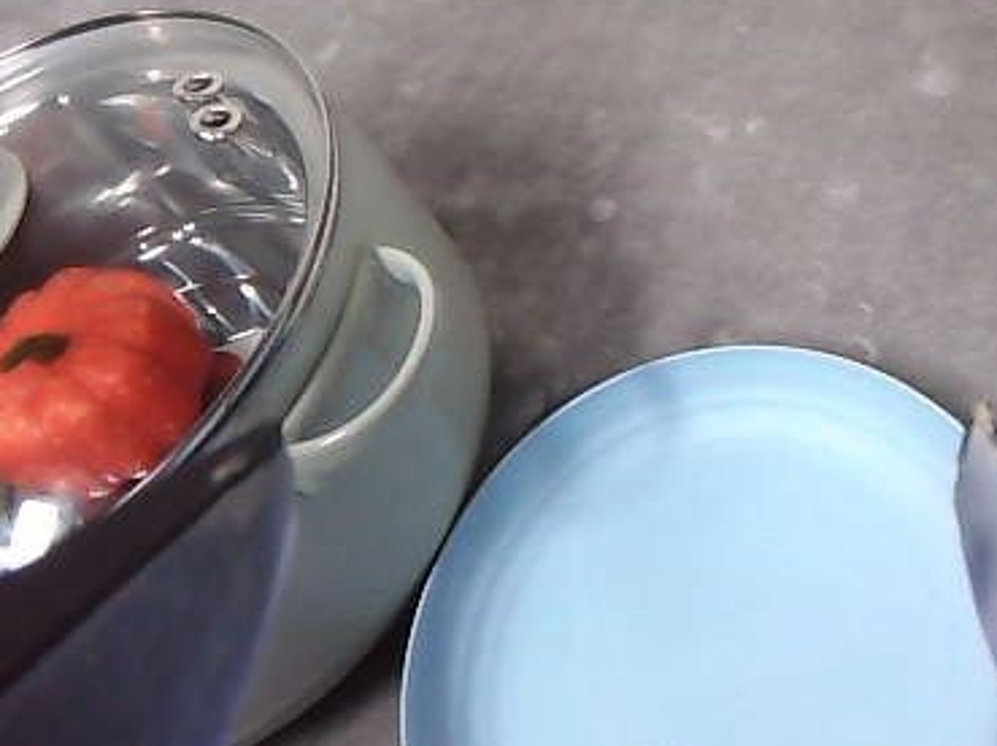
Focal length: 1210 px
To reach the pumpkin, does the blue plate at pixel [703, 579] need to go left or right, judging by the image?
left
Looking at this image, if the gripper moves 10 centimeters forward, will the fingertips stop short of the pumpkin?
yes
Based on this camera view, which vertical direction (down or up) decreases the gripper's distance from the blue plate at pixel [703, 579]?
down
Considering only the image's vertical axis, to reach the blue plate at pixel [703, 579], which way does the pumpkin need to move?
down
